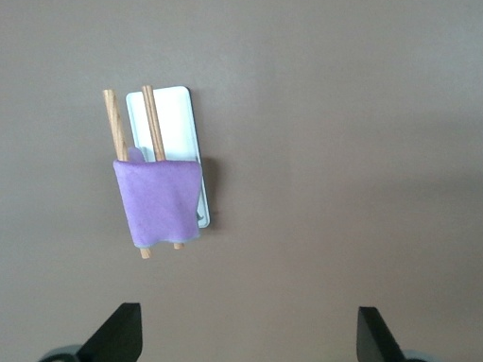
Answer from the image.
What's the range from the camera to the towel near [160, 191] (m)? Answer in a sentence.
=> Along the camera's viewing axis, the towel near [160, 191] is 0.51m out.
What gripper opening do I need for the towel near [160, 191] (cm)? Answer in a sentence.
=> In reality, the towel near [160, 191] is 11cm wide.
